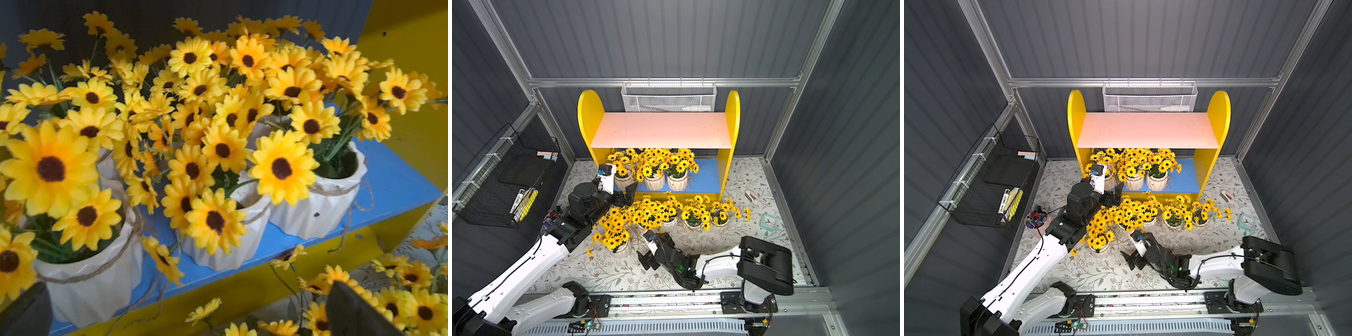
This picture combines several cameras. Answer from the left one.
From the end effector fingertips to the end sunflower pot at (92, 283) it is 13cm.
